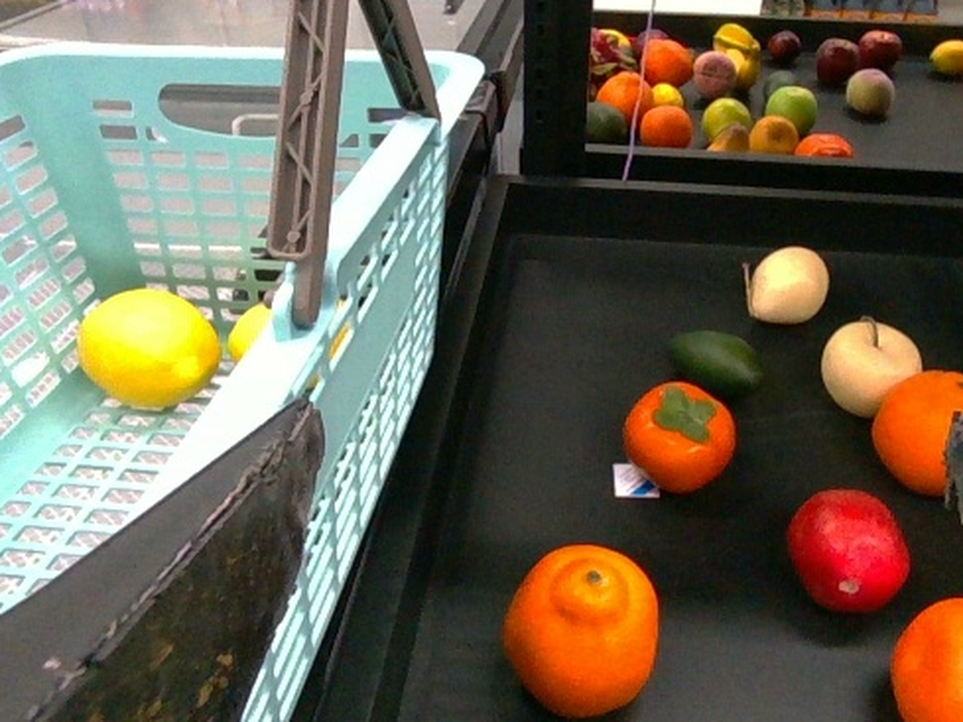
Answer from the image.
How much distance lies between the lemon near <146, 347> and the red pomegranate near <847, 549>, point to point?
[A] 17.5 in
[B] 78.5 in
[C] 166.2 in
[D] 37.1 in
[A]
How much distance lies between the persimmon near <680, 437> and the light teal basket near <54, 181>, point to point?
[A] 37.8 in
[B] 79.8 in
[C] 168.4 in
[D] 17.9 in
[D]
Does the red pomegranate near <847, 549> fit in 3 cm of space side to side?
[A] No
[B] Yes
[A]
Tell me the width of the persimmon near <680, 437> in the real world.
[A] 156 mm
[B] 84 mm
[B]
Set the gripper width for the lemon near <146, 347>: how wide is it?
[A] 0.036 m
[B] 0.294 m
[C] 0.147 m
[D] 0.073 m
[D]
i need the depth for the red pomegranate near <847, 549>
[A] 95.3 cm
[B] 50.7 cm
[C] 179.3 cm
[B]
